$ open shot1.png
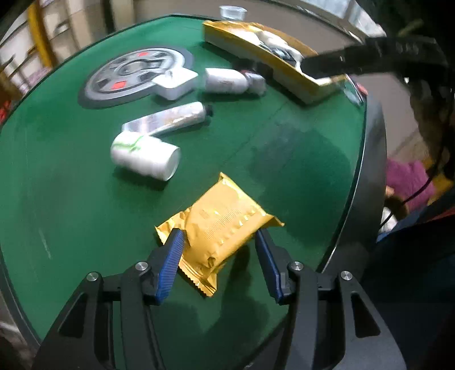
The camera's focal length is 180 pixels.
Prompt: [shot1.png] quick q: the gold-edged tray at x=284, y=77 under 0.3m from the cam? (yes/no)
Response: yes

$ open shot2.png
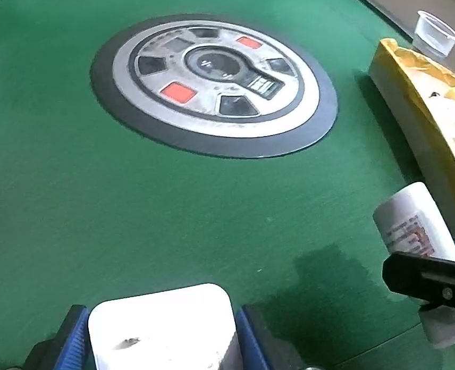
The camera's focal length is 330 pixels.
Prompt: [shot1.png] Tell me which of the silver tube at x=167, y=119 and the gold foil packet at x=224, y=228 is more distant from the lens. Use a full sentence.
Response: Of the two, the silver tube at x=167, y=119 and the gold foil packet at x=224, y=228, the farther is the silver tube.

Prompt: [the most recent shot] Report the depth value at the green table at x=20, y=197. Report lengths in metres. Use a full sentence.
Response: The camera is separated from the green table at x=20, y=197 by 0.176m.

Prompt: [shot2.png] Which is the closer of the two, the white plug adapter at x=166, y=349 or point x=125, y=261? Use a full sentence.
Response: When the white plug adapter at x=166, y=349 and point x=125, y=261 are compared by distance to the camera, the closer is the white plug adapter at x=166, y=349.

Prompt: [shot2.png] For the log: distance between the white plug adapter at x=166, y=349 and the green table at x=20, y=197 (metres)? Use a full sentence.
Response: The distance separating the white plug adapter at x=166, y=349 and the green table at x=20, y=197 is roughly 0.147m.

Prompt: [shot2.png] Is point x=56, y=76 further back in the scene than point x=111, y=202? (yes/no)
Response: yes

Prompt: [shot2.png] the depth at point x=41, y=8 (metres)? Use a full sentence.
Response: Relative to the camera, point x=41, y=8 sits at a depth of 0.338m.

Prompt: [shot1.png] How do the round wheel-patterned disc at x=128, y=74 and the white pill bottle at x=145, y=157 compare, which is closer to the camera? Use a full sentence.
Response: Comparing how far the round wheel-patterned disc at x=128, y=74 and the white pill bottle at x=145, y=157 are from the camera, the nearer is the white pill bottle.

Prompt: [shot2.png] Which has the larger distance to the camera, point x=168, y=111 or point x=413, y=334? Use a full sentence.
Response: Given point x=168, y=111 and point x=413, y=334, the farther one from the lens is point x=168, y=111.

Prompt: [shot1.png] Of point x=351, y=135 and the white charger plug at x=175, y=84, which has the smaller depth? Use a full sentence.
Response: In the comparison between point x=351, y=135 and the white charger plug at x=175, y=84, the closer to the camera is the white charger plug at x=175, y=84.

